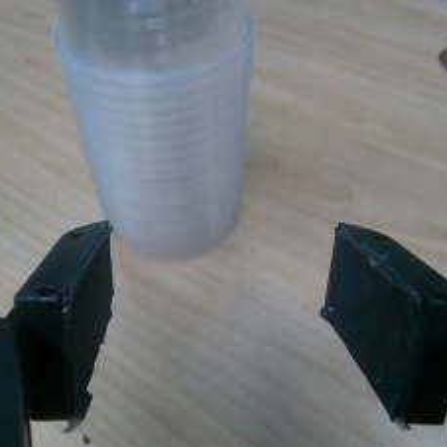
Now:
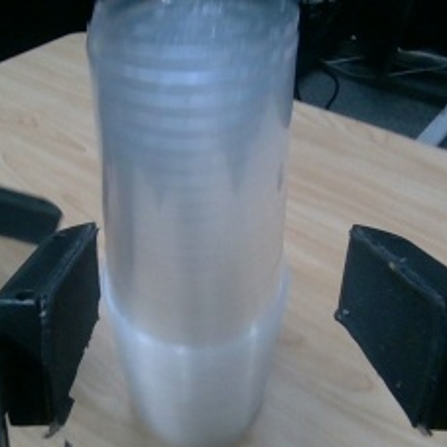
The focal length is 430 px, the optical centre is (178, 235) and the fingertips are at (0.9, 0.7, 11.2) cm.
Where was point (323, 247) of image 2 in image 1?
[300, 85]
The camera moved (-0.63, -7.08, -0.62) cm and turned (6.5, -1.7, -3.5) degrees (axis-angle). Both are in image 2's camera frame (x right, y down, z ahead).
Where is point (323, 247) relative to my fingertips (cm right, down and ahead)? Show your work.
Same point in image 1: (300, 85)
Lens distortion: small
Without the rotation = (300, 85) rotated by (-6.5, 1.7, 3.5) degrees = (317, 145)
Shift in y = 145 - 247 = -102 px
Pixels from centre = 145 - 235 = -90 px
Depth = (focal length * move down - pixels from centre * move ahead) / shift = (430 * (-7.08) - (-90) * (-0.62)) / (-102) = (-3044.4 - 55.8) / (-102) = -3100.2 / (-102) = 30.4 cm
Right of the camera = (x - centre x) * depth / focal length = (323 - 178) * 30.4 / 430 = 10.3 cm
Down from the camera = (y - centre y) * depth / focal length = (247 - 235) * 30.4 / 430 = 0.8 cm
Offset = (right, down, depth) - fingertips = (10.3, 0.8, 30.4) - (0.9, 0.7, 11.2) = (9.4, 0.1, 19.2) cm
Would the fingertips close on that exact spot? no
